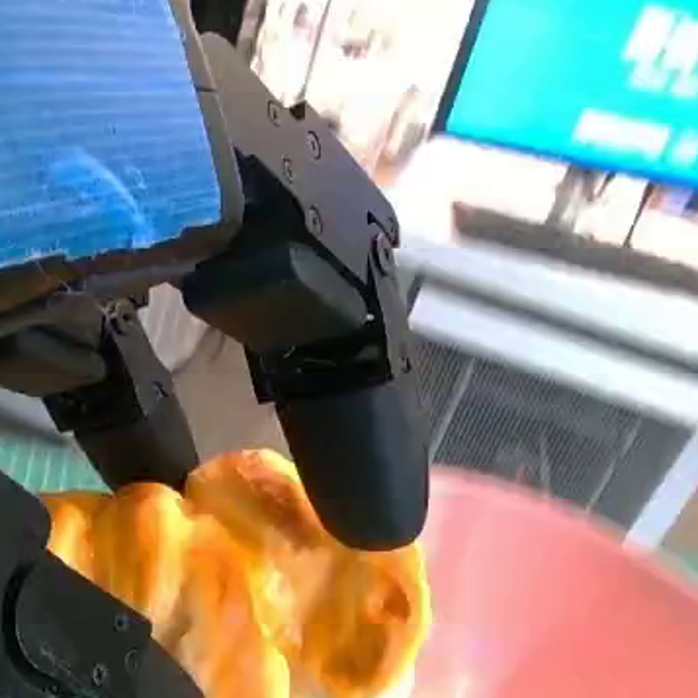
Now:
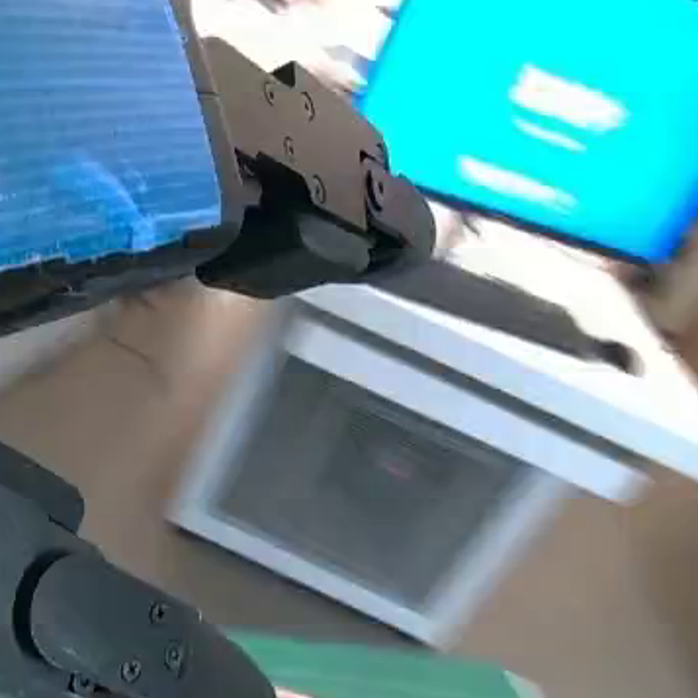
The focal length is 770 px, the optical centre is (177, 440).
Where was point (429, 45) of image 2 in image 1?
[529, 4]
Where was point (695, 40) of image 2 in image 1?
out of view
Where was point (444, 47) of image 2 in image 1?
[545, 4]
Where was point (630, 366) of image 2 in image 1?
out of view
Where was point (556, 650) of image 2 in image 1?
out of view
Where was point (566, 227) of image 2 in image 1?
[694, 177]
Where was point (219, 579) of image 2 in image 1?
hidden
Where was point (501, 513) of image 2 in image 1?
[654, 489]
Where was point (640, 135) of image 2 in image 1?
out of view
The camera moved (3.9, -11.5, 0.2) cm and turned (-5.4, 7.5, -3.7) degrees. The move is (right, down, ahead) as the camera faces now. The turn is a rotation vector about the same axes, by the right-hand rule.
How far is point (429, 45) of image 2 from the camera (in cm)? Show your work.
In image 1: (529, 4)
Lens distortion: too large to triangulate
Estimated depth ≈ 91.8 cm
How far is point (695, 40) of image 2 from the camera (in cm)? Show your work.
In image 1: out of view, so can't triangulate
Estimated depth ≈ 94.0 cm
